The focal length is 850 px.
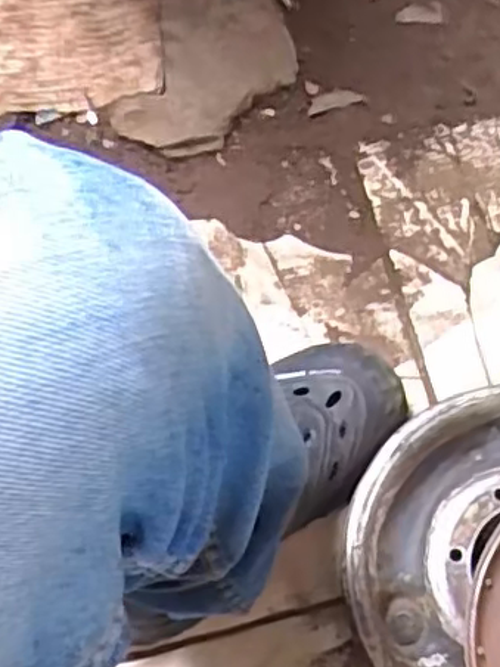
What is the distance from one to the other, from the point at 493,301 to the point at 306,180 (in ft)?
0.664

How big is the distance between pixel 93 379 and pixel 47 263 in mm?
28

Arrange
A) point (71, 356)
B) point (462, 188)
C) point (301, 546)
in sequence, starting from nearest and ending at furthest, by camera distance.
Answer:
point (71, 356), point (301, 546), point (462, 188)

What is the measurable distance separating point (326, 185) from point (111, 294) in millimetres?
588

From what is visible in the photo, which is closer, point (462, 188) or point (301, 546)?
point (301, 546)

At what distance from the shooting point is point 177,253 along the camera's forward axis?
0.749 ft

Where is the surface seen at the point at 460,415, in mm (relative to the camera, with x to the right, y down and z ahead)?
(160, 62, 625)

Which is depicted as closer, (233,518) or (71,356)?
(71,356)

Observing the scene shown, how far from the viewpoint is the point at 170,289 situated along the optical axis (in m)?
0.219

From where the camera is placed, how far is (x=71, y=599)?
0.753 feet

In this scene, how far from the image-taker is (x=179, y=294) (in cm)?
22.2

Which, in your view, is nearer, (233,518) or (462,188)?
(233,518)

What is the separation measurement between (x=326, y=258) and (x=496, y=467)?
0.767ft

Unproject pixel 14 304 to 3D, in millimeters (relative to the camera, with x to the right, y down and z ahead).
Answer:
(-51, -6, 191)

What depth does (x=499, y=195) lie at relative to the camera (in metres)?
0.747

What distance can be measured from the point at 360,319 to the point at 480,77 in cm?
28.0

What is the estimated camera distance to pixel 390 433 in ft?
2.046

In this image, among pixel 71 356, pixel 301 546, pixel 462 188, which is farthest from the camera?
pixel 462 188

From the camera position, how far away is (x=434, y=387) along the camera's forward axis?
68.4 centimetres

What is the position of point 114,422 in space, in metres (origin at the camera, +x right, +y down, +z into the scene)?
(-0.031, 0.021, 0.202)

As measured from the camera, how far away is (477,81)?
803 mm

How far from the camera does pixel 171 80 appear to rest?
0.769 metres

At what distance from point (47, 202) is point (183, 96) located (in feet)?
1.916
